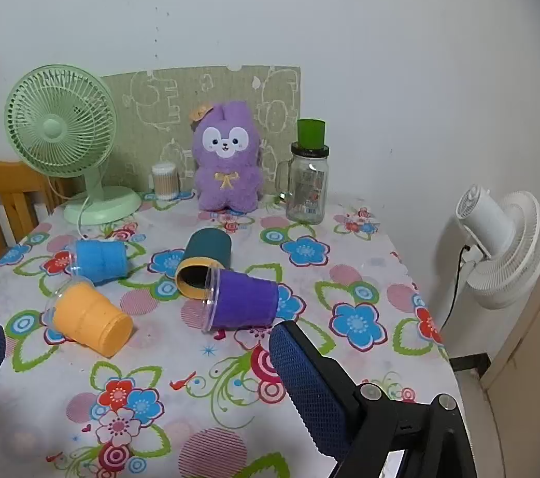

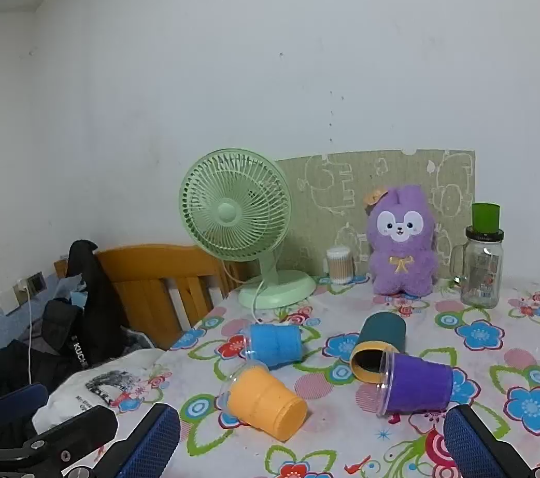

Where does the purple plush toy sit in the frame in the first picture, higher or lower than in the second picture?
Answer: higher
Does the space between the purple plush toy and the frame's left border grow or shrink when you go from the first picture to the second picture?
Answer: grow
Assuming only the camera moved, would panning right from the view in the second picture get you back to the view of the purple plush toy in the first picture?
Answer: yes
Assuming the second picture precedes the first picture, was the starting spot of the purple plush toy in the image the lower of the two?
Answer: yes
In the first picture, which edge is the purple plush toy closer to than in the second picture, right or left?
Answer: left
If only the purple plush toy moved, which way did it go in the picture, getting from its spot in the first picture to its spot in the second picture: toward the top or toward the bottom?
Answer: toward the bottom
